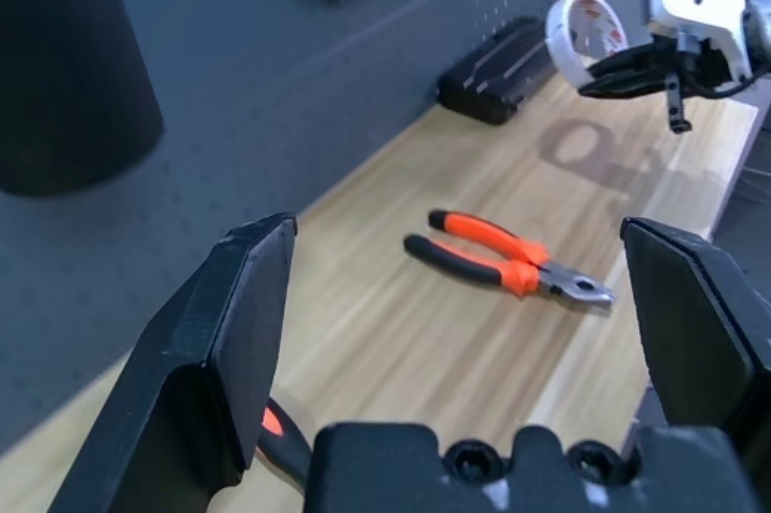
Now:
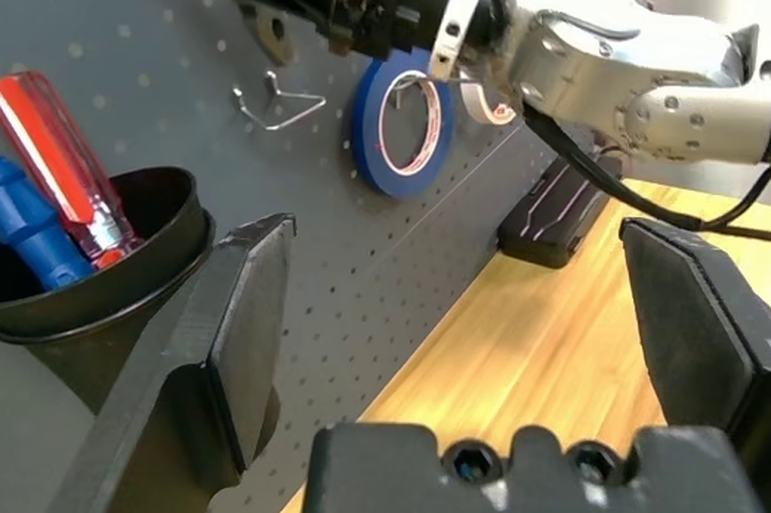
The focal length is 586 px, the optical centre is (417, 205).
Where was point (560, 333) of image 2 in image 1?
[492, 183]
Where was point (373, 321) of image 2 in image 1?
[294, 135]
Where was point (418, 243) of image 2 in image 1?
[353, 61]
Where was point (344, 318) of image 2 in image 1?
[261, 119]
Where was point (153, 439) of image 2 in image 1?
on the gripper
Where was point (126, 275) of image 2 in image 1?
out of view
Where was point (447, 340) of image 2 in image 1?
[373, 178]
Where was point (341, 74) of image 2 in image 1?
out of view
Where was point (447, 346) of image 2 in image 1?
[372, 183]
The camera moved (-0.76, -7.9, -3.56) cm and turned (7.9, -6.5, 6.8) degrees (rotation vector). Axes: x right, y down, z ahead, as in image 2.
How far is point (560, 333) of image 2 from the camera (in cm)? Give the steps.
Same point in image 1: (492, 183)
Lens distortion: small
Without the rotation = (492, 183) rotated by (-7.9, 6.5, -6.8) degrees = (563, 251)
Parallax in y = 251 − 333 = -82 px
Pixels from centre = 251 − 205 = 46 px
Depth = (focal length × move down − pixels from centre × move ahead) / parallax = (586 × (-7.9) − 46 × (-3.56)) / (-82) = (-4629.4 − (-163.76)) / (-82) = -4465.64 / (-82) = 54.5 cm
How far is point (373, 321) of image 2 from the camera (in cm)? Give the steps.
Same point in image 1: (294, 135)
Lens distortion: small
Without the rotation = (294, 135) rotated by (-7.9, 6.5, -6.8) degrees = (360, 227)
Parallax in y = 227 − 321 = -94 px
Pixels from centre = 227 − 205 = 22 px
Depth = (focal length × move down − pixels from centre × move ahead) / parallax = (586 × (-7.9) − 22 × (-3.56)) / (-94) = (-4629.4 − (-78.32)) / (-94) = -4551.08 / (-94) = 48.4 cm
